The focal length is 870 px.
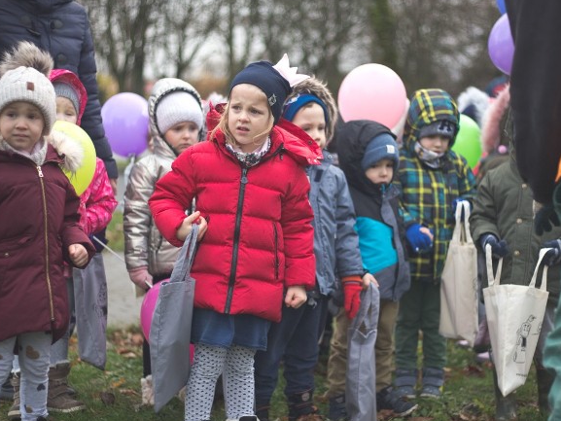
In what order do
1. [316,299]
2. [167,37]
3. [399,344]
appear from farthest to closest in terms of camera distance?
[167,37], [399,344], [316,299]

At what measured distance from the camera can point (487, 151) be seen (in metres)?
6.97

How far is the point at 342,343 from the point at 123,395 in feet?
4.60

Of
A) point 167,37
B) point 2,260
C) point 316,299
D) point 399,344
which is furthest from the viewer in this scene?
point 167,37

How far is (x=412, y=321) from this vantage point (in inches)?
236

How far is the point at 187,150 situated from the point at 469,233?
6.77ft

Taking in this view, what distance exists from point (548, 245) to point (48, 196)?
8.81ft

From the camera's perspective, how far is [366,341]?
4794 millimetres

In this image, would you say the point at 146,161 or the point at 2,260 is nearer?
the point at 2,260

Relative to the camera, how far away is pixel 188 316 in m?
4.07

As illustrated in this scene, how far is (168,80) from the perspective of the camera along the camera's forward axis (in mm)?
5519

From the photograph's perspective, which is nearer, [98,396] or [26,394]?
[26,394]

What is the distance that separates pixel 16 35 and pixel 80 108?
54cm

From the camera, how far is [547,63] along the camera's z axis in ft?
9.19

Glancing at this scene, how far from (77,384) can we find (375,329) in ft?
6.69

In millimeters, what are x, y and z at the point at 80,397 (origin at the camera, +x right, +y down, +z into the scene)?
(-1219, 1136, 5298)

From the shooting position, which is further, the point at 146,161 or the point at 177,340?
the point at 146,161

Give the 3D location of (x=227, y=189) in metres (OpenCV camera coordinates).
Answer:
(-0.26, -0.10, 4.19)

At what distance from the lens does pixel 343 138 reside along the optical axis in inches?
214

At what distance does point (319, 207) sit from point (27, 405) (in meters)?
1.83

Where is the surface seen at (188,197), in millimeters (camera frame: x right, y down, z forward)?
(-451, -62, 4266)

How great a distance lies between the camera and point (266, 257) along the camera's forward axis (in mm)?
4193

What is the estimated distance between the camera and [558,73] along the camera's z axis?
2.80 metres
